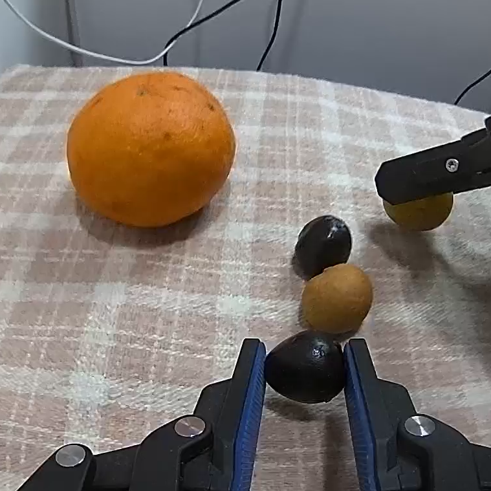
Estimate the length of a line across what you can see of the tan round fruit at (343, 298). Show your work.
Physical size: about 2.6 cm
Opposite edges: (301, 298), (372, 298)
Size in pixels = 372 - 301 = 71 px
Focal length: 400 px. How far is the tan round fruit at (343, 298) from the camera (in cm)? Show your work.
Distance = focal length * physical size / size in pixels = 400 * 2.6 / 71 = 14.6 cm
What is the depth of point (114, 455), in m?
0.071
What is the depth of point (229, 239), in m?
0.168
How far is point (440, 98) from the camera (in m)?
0.464
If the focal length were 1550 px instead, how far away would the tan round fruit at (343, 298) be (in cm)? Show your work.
Distance = focal length * physical size / size in pixels = 1550 * 2.6 / 71 = 56.8 cm
